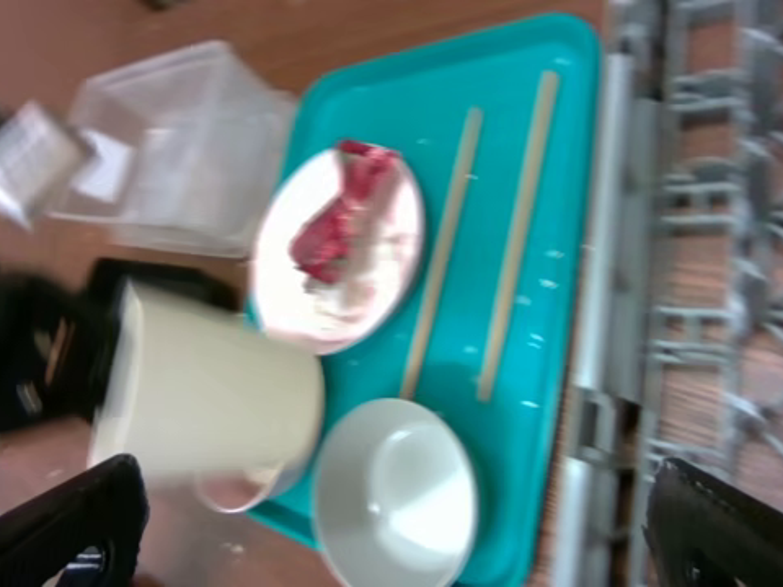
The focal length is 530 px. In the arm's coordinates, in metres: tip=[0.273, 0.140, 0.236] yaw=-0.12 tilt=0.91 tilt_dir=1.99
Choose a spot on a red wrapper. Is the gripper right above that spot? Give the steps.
Red wrapper: pixel (340, 229)
Spot straight below the gripper: (603, 474)
Gap right in the picture ~ -0.175 m
Gap up in the picture ~ 0.168 m
Picture right, in the arm's axes = (cos(yaw), sin(yaw)) = (cos(-0.12), sin(-0.12)) = (0.993, -0.120)
Picture up, in the arm's axes = (-sin(yaw), cos(yaw)) = (0.120, 0.993)
Move = gap right * picture right + gap up * picture up = -0.175 * (0.993, -0.120) + 0.168 * (0.120, 0.993) = (-0.154, 0.188) m
Goal = tip + move = (0.273, 0.140) + (-0.154, 0.188) = (0.119, 0.328) m
Distance to move = sqrt((-0.154)**2 + 0.188**2) = 0.243 m
Lined up (within 0.02 m)? 0.243 >= 0.02, so no
